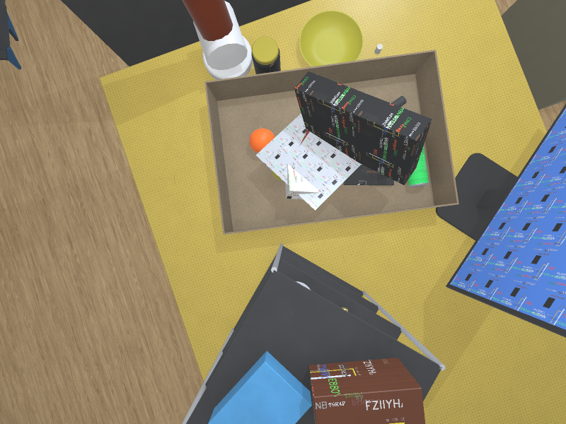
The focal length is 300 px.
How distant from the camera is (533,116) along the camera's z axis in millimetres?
872

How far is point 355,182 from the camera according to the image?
0.859 meters

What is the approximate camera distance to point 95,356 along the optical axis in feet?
5.863

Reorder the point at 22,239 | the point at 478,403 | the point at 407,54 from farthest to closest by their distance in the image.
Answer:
the point at 22,239 > the point at 478,403 > the point at 407,54

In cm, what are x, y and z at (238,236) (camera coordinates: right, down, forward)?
(-13.0, 7.2, 87.9)

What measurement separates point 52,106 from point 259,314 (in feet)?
6.987

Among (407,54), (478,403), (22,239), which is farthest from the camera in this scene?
(22,239)

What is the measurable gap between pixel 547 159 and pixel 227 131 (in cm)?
80.6

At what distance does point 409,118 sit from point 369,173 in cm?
31.0

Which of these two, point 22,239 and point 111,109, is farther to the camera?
point 22,239

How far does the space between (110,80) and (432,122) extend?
946 millimetres

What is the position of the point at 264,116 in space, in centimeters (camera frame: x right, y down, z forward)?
(-5.6, -28.2, 88.5)

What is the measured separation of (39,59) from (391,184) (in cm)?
224.6

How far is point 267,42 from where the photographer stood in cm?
75.8

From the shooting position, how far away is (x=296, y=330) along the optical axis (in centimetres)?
42.8

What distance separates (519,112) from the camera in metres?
0.874

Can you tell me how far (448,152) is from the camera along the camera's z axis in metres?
0.758

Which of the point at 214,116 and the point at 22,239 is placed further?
the point at 22,239

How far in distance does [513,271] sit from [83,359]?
2.179 meters

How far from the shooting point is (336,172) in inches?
29.51

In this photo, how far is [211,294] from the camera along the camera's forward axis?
0.876 metres

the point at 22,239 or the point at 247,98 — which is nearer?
the point at 247,98

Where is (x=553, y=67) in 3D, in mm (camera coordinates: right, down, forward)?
(1429, -764, 1575)
